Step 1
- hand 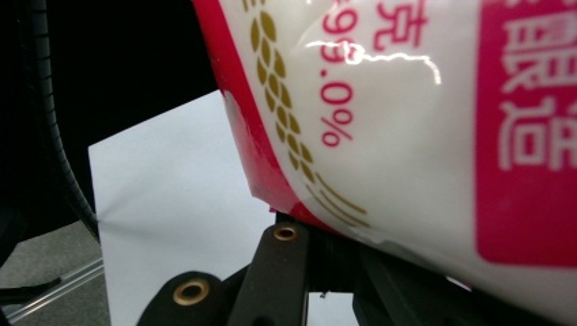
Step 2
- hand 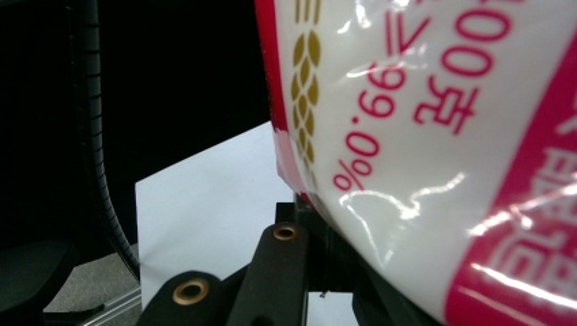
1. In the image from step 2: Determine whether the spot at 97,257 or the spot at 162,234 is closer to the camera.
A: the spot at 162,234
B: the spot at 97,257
A
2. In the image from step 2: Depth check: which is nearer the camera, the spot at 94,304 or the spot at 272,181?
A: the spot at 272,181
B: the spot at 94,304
A
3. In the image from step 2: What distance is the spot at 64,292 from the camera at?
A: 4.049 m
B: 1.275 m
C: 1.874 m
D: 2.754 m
B
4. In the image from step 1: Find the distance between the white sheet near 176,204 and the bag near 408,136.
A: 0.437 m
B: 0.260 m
B
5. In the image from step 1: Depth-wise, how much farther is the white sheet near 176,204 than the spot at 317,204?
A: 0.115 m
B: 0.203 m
B
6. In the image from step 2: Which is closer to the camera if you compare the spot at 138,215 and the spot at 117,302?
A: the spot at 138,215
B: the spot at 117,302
A
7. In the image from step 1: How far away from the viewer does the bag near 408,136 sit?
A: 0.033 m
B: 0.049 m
B
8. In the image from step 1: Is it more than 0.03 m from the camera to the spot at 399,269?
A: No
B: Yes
B
